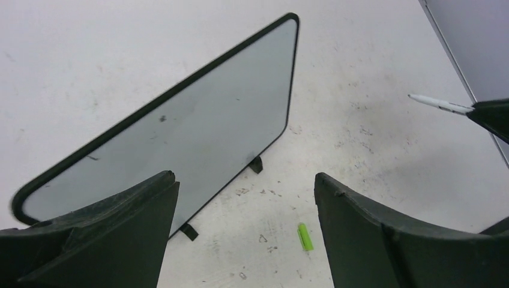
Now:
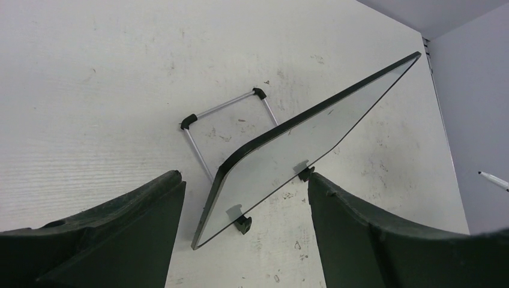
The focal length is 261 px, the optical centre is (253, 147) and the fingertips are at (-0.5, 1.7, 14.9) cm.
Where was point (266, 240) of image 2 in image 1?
[224, 241]
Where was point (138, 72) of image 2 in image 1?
[63, 118]
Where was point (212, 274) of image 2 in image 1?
[169, 283]
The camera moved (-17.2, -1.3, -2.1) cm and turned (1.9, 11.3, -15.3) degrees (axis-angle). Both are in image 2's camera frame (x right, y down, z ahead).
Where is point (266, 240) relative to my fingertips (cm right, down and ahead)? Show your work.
Match in image 1: (224, 241)
Lens distortion: small
Corrected for the turn = (224, 241) rotated by (-1.9, -11.3, 15.3) degrees = (143, 237)
Parallax in x = 143 - 266 = -123 px
Pixels from centre = 143 - 253 = -110 px
Depth = (focal length * move right - pixels from centre * move ahead) / parallax = (261 * (-17.2) - (-110) * (-2.1)) / (-123) = (-4489.2 - 231) / (-123) = -4720.2 / (-123) = 38.4 cm
Right of the camera ~ 2.0 cm
Down from the camera ~ 13.9 cm
From the fingertips = (right, down, depth) - fingertips = (2.0, 13.9, 38.4) - (-0.5, 1.7, 14.9) = (2.5, 12.2, 23.5) cm
If I closed now, would that point be between the fingertips? no
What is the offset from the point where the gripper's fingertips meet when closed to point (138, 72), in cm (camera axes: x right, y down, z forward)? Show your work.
Match in image 1: (63, 118)
Lens distortion: small
Corrected for the turn = (63, 118) rotated by (-1.9, -11.3, 15.3) degrees = (-11, 57)
Parallax in x = -11 - 138 = -149 px
Pixels from centre = -11 - 253 = -264 px
Depth = (focal length * move right - pixels from centre * move ahead) / parallax = (261 * (-17.2) - (-264) * (-2.1)) / (-149) = (-4489.2 - 554.4) / (-149) = -5043.6 / (-149) = 33.8 cm
Right of the camera = (x - centre x) * depth / focal length = (138 - 253) * 33.8 / 261 = -14.9 cm
Down from the camera = (y - centre y) * depth / focal length = (72 - 147) * 33.8 / 261 = -9.7 cm
From the fingertips = (right, down, depth) - fingertips = (-14.9, -9.7, 33.8) - (-0.5, 1.7, 14.9) = (-14.4, -11.4, 18.9) cm
If I closed now, would that point be between the fingertips? no
